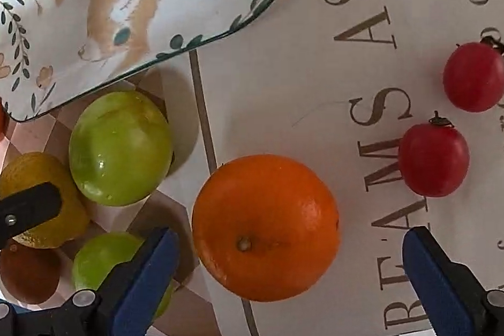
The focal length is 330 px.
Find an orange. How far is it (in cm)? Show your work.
Pixel: (266, 218)
Edge pixels: (255, 155), (276, 300)
Apparent span = sqrt((276 - 255)^2 + (300 - 155)^2) = 147 px
Real span: about 5.8 cm
Depth = focal length * real span / apparent span = 330 * 5.8 / 147 = 13.0 cm
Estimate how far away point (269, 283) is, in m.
0.118
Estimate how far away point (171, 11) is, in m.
0.162
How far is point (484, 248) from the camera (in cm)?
13.9
